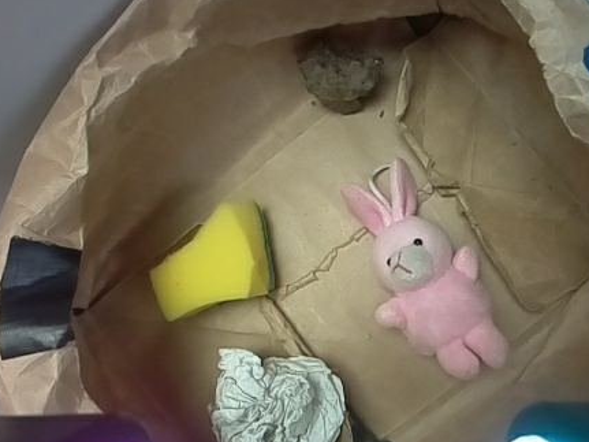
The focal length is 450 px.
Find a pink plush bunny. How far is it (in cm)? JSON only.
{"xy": [429, 286], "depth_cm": 20.4}
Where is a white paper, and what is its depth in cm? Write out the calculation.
Pixel: (275, 418)
Edges: (211, 418), (340, 432)
Size in the image = sqrt((340 - 211)**2 + (432 - 418)**2) = 130 px
Actual size ~ 6.0 cm
Depth = focal length * actual size / size in the image = 450 * 6.0 / 130 = 20.8 cm
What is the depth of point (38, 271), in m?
0.150
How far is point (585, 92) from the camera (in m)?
0.133
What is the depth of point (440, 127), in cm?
22.8
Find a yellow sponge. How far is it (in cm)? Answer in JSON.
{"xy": [215, 259], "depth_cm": 20.8}
